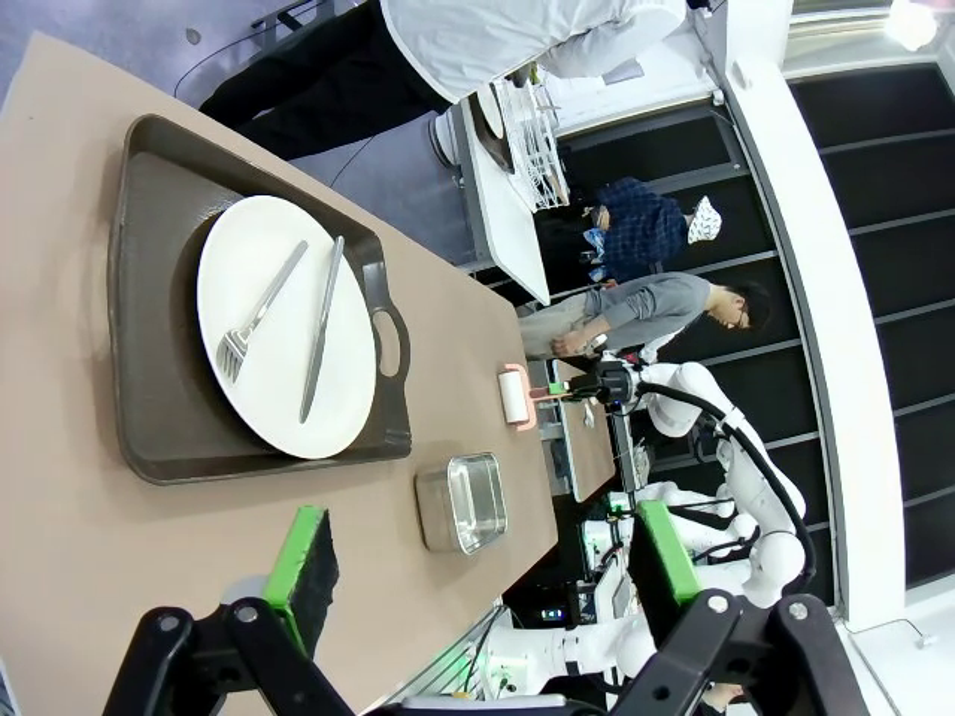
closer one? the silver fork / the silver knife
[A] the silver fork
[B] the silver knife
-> [A]
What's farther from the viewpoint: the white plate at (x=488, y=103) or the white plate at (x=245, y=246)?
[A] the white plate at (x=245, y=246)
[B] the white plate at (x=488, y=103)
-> [B]
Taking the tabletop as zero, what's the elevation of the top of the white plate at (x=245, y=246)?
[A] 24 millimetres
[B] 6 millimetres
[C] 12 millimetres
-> [A]
